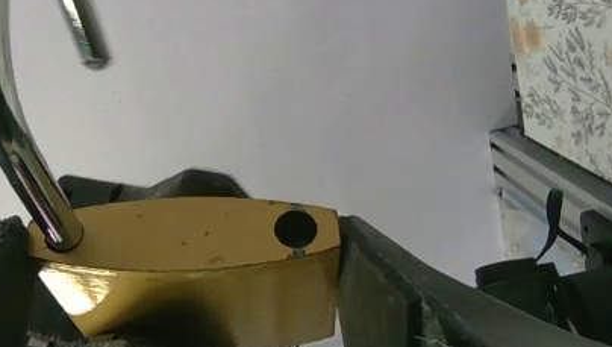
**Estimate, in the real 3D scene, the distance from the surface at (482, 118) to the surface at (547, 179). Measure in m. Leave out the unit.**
0.146

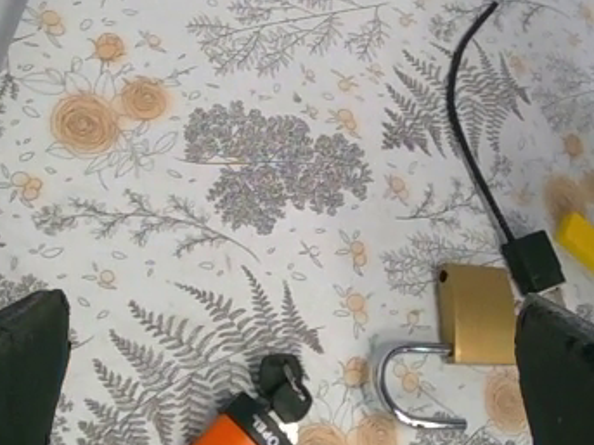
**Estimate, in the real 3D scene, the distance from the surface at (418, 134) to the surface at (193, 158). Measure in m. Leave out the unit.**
0.174

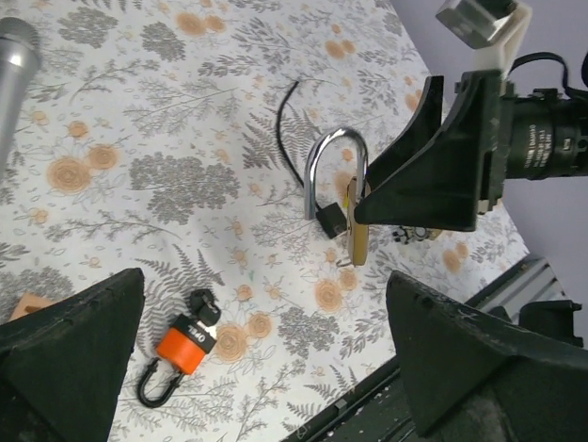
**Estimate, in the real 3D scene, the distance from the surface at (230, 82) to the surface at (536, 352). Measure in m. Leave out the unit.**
0.539

